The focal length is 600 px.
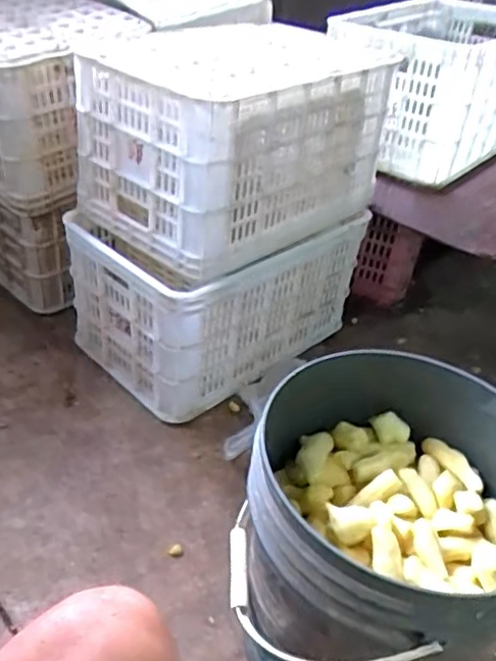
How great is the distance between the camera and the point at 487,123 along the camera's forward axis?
137.8cm

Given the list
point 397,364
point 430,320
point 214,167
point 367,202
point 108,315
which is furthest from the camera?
point 430,320

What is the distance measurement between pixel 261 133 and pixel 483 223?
22.33 inches

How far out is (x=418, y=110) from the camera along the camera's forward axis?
4.249 ft

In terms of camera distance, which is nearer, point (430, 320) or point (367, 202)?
point (367, 202)

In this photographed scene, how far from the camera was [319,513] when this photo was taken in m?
0.65

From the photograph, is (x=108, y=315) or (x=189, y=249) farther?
(x=108, y=315)

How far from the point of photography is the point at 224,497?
96.4 cm

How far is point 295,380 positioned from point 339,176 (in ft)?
1.86

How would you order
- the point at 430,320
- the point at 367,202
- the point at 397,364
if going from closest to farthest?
the point at 397,364
the point at 367,202
the point at 430,320

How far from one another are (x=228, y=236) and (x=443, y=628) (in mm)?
627

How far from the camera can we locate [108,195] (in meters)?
1.04

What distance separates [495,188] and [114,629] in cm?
132.3

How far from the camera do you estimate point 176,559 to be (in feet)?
2.93

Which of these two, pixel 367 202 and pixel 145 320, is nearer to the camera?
pixel 145 320

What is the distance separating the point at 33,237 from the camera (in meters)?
1.21

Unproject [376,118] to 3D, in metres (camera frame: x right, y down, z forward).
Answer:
(0.240, -0.398, 1.139)

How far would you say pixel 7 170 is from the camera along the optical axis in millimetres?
1133

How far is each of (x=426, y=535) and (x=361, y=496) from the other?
0.08 metres

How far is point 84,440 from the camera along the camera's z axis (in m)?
1.04

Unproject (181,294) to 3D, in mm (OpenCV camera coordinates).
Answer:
(-104, -56, 928)

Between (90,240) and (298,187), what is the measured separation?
0.38 m

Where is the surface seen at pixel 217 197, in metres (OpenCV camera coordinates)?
(-0.045, -0.200, 0.898)
